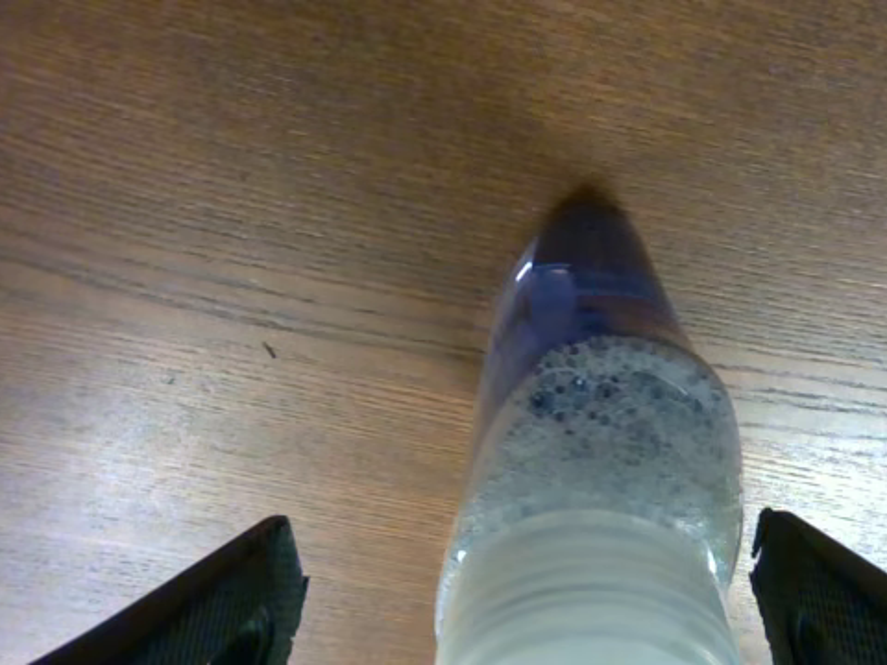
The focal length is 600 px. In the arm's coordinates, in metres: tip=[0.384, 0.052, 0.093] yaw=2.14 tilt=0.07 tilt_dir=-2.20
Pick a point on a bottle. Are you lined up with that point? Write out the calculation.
Bottle: pixel (592, 555)
Spot straight below the gripper: (540, 315)
Error right in the picture ≈ 0.010 m
Error up in the picture ≈ 0.012 m (measured in the arm's xy plane; from this camera angle, the point appears below the landing spot)
Picture right, in the arm's axes = (cos(yaw), sin(yaw)) = (cos(2.14), sin(2.14)) = (-0.539, 0.842)
Picture up, in the arm's axes = (-sin(yaw), cos(yaw)) = (-0.842, -0.539)
Move = error right × picture right + error up × picture up = 0.010 × (-0.539, 0.842) + 0.012 × (-0.842, -0.539) = (-0.015, 0.002) m
Target = tip + move = (0.384, 0.052) + (-0.015, 0.002) = (0.369, 0.054) m
Distance to move = √((-0.015)² + 0.002²) = 0.015 m
Lined up (within 0.02 m)? 0.015 < 0.02, so yes
